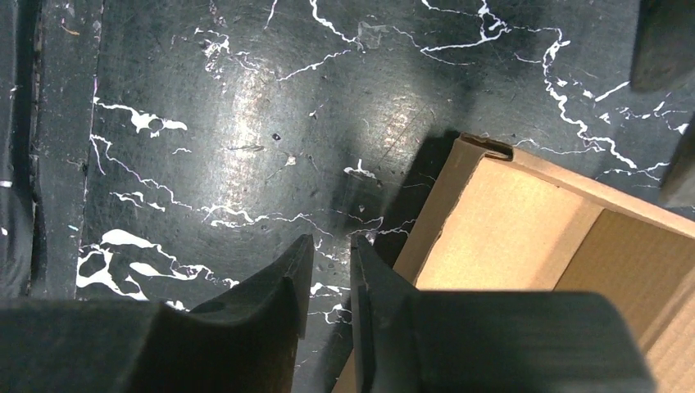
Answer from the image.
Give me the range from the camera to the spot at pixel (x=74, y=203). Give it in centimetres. 18.3cm.
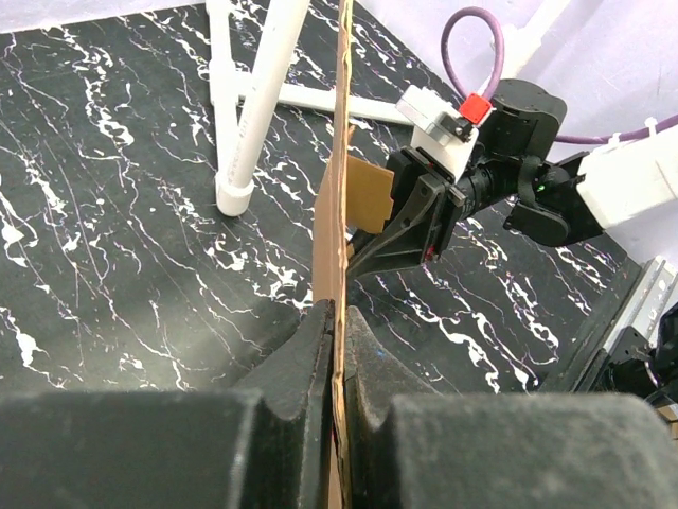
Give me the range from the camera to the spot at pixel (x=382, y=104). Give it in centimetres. 66.0cm.
